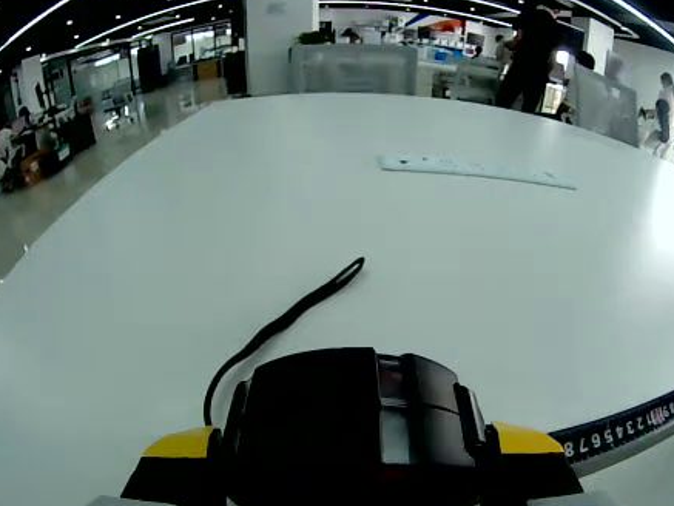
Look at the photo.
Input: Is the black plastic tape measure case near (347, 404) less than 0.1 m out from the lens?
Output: Yes.
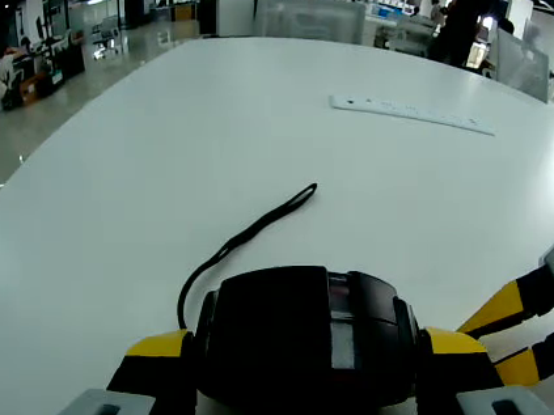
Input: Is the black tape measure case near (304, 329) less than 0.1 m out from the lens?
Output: Yes.
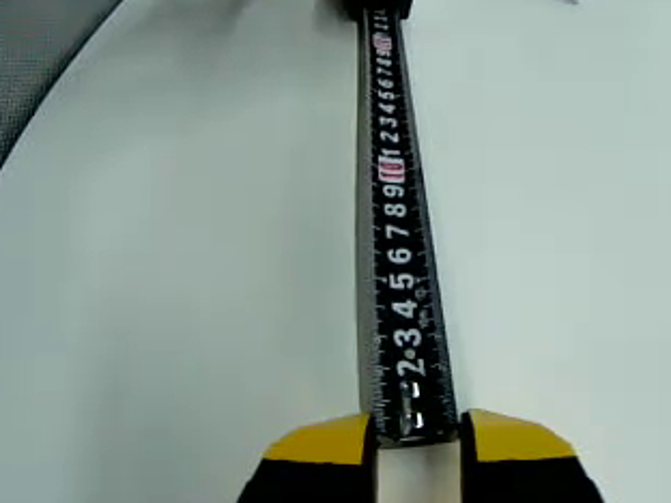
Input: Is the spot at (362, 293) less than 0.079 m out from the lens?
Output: No.
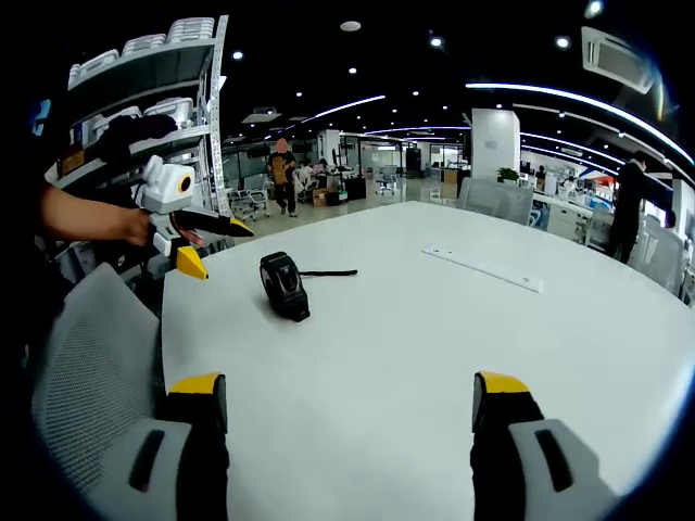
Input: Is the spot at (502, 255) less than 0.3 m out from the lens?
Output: No.
